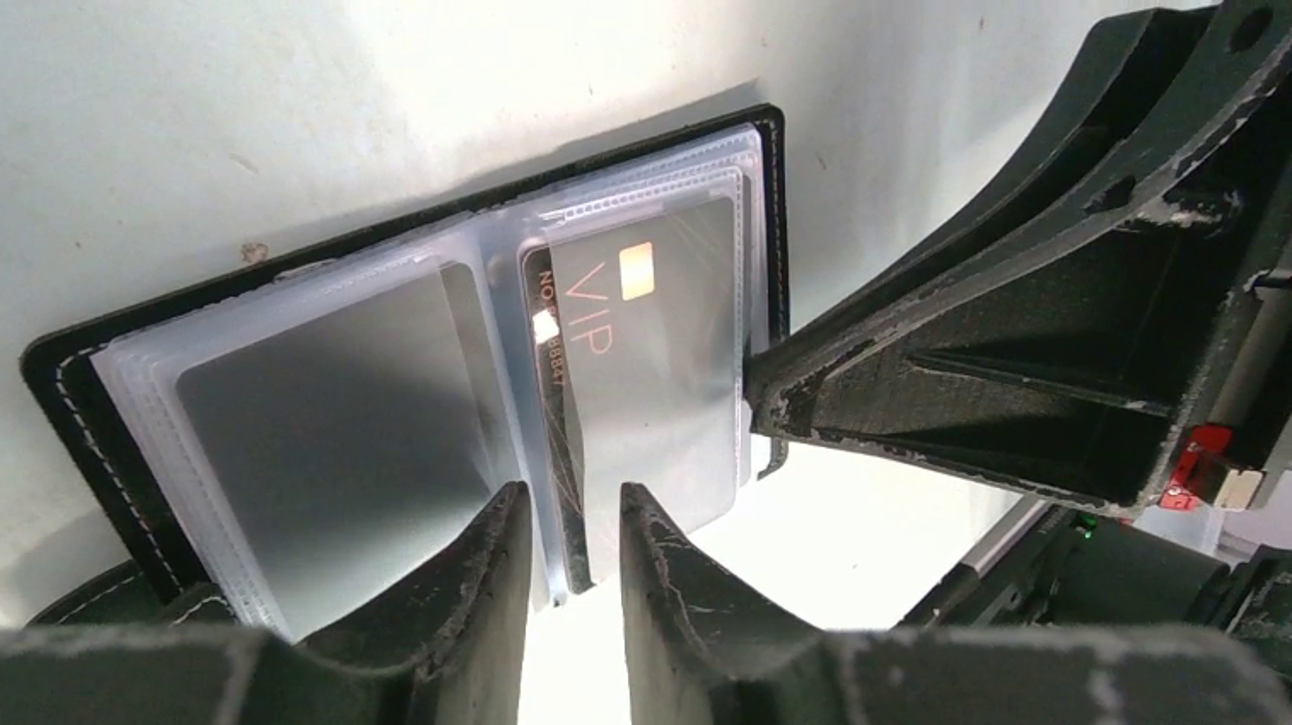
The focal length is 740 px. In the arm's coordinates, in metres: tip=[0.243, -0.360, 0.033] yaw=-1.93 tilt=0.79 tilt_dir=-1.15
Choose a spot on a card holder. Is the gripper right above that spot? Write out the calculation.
Card holder: at (297, 410)
Going straight down, the gripper lands at: (529, 471)
Gap right in the picture ≈ -0.047 m
Gap up in the picture ≈ 0.025 m
Picture right, in the arm's axes = (cos(yaw), sin(yaw)) = (cos(-1.93), sin(-1.93)) = (-0.352, -0.936)
Picture up, in the arm's axes = (-sin(yaw), cos(yaw)) = (0.936, -0.352)
Move = gap right × picture right + gap up × picture up = -0.047 × (-0.352, -0.936) + 0.025 × (0.936, -0.352) = (0.040, 0.035) m
Target = tip + move = (0.243, -0.360) + (0.040, 0.035) = (0.283, -0.325) m
Distance to move = √(0.040² + 0.035²) = 0.053 m
Lined up (within 0.02 m)? 0.053 ≥ 0.02, so no
